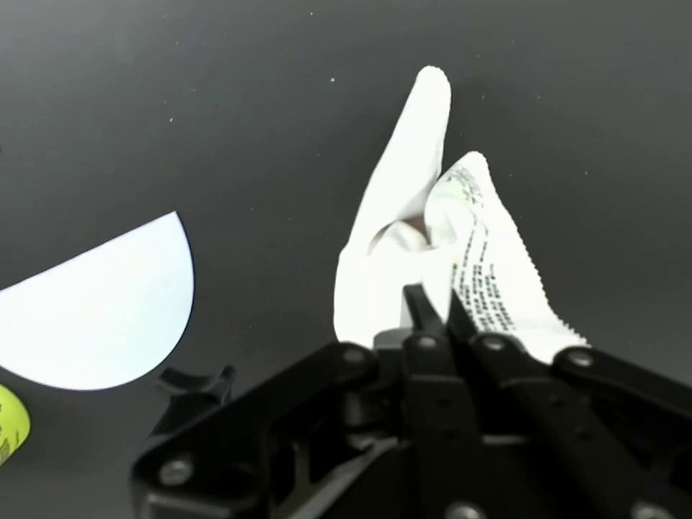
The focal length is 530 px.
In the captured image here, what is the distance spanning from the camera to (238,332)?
44.4 cm

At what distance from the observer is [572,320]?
1.338ft

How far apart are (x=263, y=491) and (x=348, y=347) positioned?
0.042m

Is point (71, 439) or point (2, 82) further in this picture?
point (71, 439)

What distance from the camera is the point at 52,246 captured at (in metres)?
0.433

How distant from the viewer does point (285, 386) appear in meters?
0.109

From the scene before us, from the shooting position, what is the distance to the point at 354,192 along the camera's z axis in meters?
0.386

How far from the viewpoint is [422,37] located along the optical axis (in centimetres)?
34.3

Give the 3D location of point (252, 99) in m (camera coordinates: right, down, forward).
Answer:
(-0.065, -0.112, 0.370)

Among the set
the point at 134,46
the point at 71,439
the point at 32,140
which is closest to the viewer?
the point at 134,46

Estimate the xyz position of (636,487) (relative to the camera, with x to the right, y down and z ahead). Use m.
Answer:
(0.041, 0.032, 0.075)

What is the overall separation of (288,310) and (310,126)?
5.86 inches

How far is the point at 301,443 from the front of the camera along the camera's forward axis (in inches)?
4.10

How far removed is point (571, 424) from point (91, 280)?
430mm

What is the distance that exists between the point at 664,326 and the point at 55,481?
58.2cm

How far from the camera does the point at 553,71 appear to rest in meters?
0.343

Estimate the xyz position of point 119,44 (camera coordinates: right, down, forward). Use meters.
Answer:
(-0.158, -0.150, 0.366)

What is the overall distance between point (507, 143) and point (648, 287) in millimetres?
152

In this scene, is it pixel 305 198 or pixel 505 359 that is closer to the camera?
pixel 505 359

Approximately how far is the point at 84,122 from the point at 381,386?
0.361 metres

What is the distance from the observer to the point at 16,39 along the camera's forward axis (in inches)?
14.69

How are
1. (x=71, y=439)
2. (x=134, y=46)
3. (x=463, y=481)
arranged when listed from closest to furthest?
(x=463, y=481) < (x=134, y=46) < (x=71, y=439)

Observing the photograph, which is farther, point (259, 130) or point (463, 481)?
point (259, 130)
